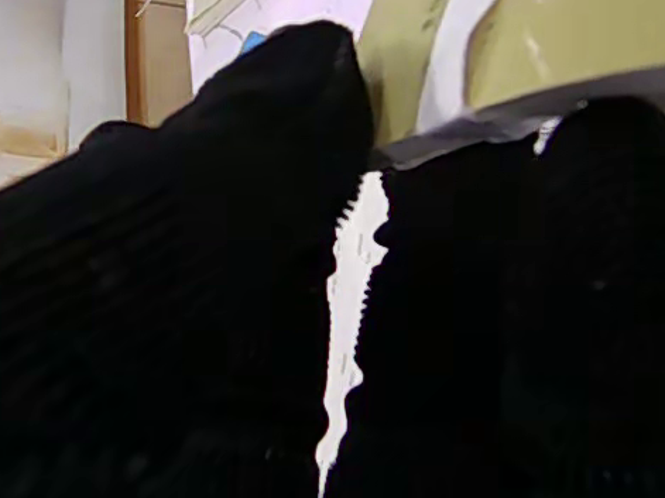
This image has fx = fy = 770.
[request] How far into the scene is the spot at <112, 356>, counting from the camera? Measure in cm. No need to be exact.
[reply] Approx. 7 cm.
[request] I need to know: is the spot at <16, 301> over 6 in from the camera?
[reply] No.
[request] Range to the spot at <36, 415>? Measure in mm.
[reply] Approx. 63 mm.
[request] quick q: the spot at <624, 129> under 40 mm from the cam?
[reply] No.
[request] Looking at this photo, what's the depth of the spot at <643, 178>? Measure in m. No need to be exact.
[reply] Approx. 0.09 m.
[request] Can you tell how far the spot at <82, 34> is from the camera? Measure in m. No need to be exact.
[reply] Approx. 0.84 m.
